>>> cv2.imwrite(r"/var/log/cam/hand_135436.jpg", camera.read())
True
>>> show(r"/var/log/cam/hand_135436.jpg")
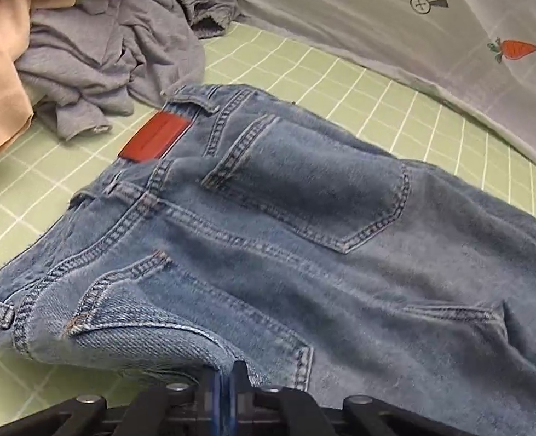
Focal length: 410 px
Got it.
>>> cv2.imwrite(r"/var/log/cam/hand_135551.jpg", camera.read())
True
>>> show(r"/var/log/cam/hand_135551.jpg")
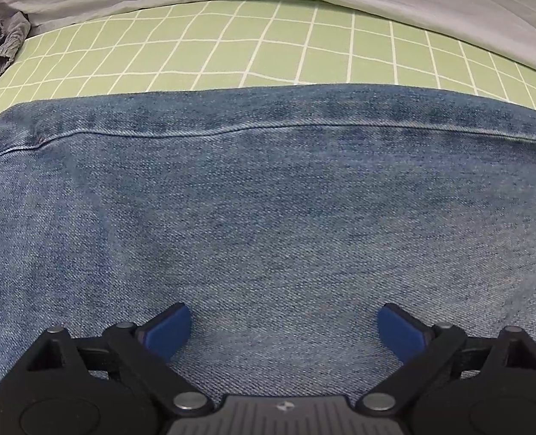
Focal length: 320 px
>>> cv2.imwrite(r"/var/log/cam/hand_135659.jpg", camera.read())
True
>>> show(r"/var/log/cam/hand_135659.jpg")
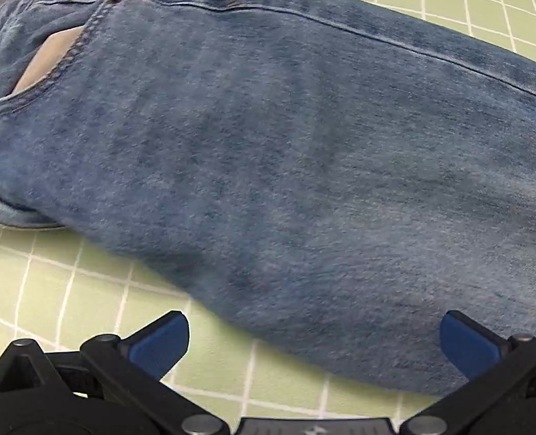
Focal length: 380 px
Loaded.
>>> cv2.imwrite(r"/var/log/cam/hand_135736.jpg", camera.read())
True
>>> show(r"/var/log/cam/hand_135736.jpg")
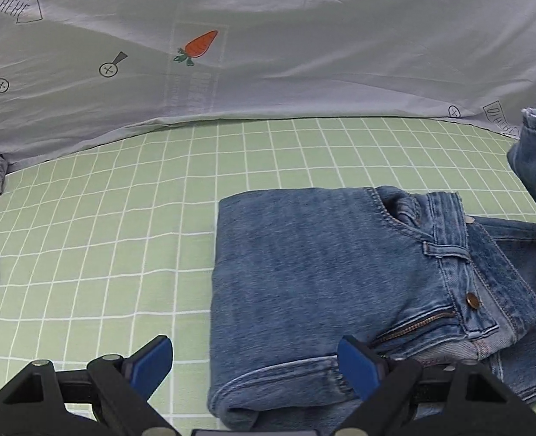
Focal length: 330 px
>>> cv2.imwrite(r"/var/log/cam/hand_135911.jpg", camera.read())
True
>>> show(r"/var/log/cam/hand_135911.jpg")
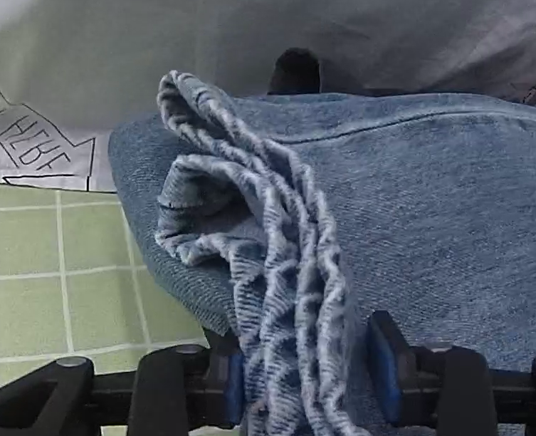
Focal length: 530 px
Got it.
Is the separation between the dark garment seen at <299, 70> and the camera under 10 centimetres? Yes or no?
no
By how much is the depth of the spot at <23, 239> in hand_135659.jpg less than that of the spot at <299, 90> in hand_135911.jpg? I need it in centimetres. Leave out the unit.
6.7
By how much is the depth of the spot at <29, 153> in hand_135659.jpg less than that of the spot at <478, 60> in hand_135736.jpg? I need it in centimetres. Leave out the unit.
26.1
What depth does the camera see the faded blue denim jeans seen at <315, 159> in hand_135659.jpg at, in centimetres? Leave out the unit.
19.4
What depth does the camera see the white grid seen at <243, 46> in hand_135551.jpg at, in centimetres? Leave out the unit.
24.8
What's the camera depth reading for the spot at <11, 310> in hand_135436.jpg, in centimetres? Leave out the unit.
20.5
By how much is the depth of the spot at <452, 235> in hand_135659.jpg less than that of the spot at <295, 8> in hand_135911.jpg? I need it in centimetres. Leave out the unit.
9.4
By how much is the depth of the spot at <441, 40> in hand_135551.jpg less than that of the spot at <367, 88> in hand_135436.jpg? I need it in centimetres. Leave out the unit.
25.6
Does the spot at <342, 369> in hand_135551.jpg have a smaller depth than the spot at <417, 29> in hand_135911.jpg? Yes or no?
yes
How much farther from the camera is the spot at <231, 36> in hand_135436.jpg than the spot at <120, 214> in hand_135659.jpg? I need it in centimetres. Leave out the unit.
36.2
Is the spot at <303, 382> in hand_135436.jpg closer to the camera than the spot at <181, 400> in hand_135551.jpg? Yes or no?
no
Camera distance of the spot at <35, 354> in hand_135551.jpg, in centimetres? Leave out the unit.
7.0
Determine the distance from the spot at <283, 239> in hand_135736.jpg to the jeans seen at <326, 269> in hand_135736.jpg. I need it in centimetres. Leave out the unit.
4.8
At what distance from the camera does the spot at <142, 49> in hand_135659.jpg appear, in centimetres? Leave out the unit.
19.5
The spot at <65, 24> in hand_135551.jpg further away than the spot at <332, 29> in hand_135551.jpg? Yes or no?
yes
